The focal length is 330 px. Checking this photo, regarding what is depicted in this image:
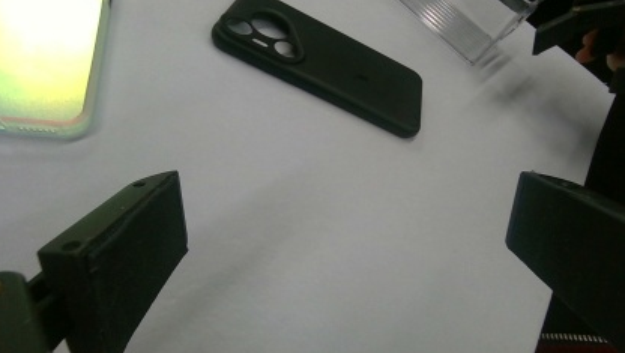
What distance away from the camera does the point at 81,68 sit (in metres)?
0.176

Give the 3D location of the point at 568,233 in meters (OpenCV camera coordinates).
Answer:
(0.060, 0.013, 0.076)

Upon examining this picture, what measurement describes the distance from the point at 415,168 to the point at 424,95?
88 mm

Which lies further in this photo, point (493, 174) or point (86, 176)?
point (493, 174)

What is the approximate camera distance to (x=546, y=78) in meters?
0.401

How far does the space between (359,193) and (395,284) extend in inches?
2.25

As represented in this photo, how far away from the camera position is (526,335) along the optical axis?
0.641 ft

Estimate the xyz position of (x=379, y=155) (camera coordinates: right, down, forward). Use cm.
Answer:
(4.6, -1.5, 22.7)

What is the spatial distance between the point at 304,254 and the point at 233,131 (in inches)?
3.25

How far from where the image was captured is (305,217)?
0.181 meters

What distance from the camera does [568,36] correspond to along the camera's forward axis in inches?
11.84

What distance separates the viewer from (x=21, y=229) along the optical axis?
130mm

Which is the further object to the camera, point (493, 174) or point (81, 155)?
point (493, 174)

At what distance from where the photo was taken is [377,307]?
0.555ft

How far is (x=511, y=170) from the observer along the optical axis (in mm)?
278

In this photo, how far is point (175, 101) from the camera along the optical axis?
0.188 metres

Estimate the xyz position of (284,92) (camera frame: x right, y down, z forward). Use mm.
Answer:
(-19, -58, 224)

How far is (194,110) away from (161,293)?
10.3 cm

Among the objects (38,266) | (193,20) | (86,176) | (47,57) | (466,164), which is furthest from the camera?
(466,164)

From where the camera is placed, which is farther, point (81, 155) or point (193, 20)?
point (193, 20)

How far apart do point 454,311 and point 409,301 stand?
3.0cm

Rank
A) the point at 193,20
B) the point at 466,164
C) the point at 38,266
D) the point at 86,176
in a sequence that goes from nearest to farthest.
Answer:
the point at 38,266 < the point at 86,176 < the point at 193,20 < the point at 466,164

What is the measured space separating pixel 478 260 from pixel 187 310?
0.178 meters
